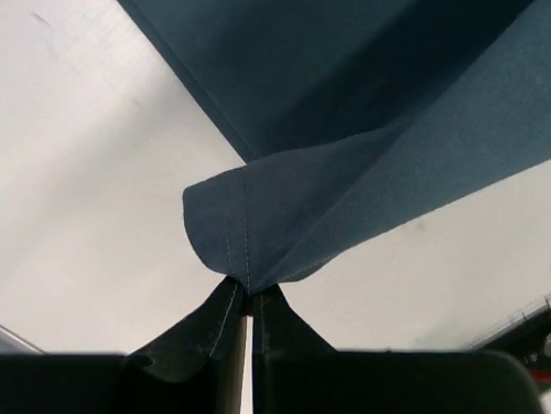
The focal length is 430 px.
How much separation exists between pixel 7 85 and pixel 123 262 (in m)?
0.130

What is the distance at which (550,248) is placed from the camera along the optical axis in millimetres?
338

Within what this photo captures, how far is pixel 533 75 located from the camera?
155 mm

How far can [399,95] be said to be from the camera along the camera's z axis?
264mm

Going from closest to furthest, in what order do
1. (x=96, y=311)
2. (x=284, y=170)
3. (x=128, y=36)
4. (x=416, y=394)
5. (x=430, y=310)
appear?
(x=416, y=394) → (x=284, y=170) → (x=128, y=36) → (x=96, y=311) → (x=430, y=310)

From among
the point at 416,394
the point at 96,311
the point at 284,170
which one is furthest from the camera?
the point at 96,311

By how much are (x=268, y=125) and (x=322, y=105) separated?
0.035 m

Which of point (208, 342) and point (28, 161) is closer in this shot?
point (208, 342)

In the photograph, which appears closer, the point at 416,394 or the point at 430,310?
the point at 416,394

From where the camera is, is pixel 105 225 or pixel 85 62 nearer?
pixel 85 62

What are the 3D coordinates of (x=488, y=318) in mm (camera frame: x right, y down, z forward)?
(183, 96, 366)

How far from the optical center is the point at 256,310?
0.342 feet

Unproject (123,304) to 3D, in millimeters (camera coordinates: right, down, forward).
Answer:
(-114, 73, 317)

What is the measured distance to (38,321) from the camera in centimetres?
31.6

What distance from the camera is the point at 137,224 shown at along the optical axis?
289 mm

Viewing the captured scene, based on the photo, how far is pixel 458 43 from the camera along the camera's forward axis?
0.254 metres

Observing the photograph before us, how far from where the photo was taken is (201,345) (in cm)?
8.2

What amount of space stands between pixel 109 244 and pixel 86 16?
0.467ft

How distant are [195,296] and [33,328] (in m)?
0.127

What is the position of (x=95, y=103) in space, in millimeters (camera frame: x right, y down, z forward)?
(-105, -60, 251)

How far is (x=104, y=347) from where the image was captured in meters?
0.334

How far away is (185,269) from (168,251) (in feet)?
0.066

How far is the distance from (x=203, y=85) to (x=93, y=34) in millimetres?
64
